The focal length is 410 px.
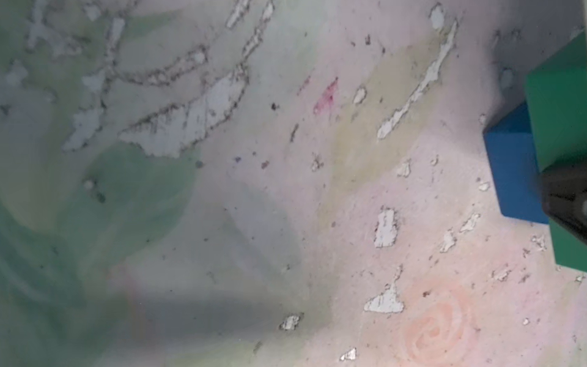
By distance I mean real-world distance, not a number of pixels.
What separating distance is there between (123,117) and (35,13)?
2.2 centimetres

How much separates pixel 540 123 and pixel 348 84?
0.058 meters

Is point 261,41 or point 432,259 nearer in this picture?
point 261,41

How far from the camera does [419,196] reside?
0.439 ft

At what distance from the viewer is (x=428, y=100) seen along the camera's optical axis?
13.1cm

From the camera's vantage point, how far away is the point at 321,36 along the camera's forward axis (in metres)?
0.117

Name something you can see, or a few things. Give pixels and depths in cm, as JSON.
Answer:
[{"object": "longer green rectangular brick", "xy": [561, 103], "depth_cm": 11.4}, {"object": "blue square brick", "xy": [509, 174], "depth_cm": 13.8}]

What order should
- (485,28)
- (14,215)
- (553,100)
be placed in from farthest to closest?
(485,28) > (553,100) > (14,215)

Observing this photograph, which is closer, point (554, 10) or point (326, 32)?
point (326, 32)

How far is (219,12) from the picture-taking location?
10.7 centimetres

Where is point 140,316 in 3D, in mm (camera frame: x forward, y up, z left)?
(105, -32, 39)

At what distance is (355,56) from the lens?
0.397 feet

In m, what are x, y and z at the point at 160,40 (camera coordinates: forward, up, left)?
(0.103, 0.028, 0.029)

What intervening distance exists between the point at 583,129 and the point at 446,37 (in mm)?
46

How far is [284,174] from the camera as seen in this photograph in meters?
0.116

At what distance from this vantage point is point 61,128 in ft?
0.318

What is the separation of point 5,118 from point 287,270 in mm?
71

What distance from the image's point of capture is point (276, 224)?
0.117 metres
